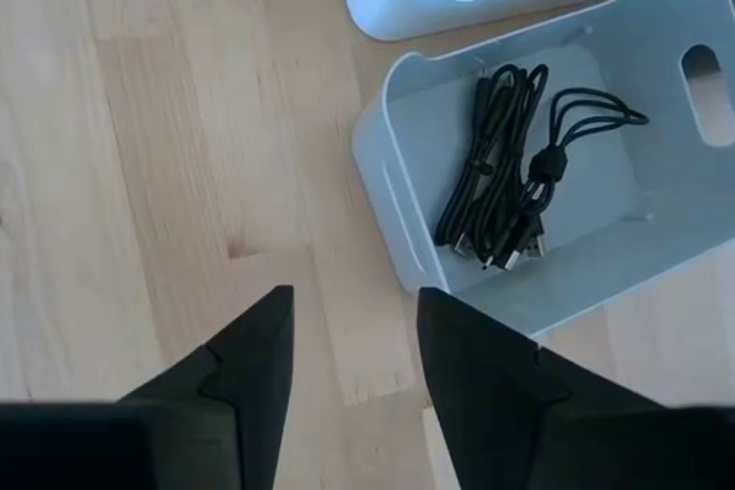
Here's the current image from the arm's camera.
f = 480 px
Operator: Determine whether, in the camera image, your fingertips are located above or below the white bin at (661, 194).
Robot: Below.
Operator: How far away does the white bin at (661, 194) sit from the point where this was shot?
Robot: Roughly 11.6 inches.
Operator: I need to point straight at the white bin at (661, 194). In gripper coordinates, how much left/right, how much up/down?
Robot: Right: 8.1 inches; down: 1.1 inches.
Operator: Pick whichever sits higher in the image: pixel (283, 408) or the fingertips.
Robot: The fingertips.
